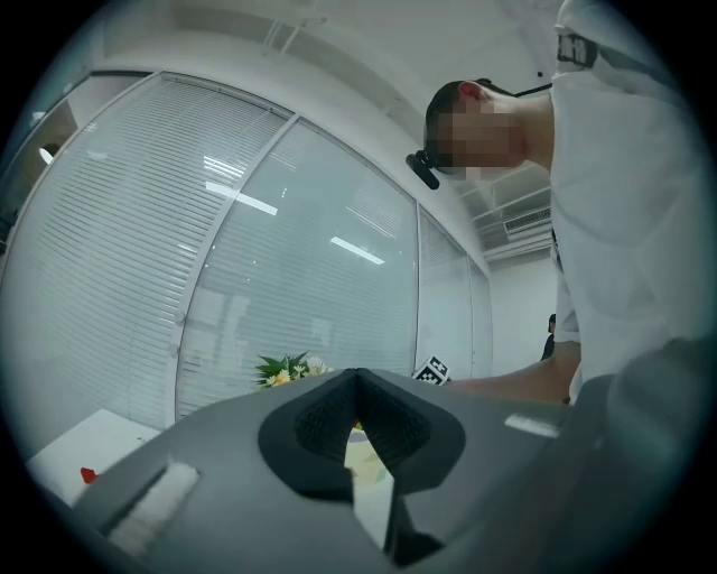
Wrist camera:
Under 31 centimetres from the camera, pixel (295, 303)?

No.

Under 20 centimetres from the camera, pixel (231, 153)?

No.

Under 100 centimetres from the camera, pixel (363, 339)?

Yes.

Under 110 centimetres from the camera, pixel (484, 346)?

No.

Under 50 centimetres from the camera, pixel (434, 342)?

No.

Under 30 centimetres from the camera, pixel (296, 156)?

No.

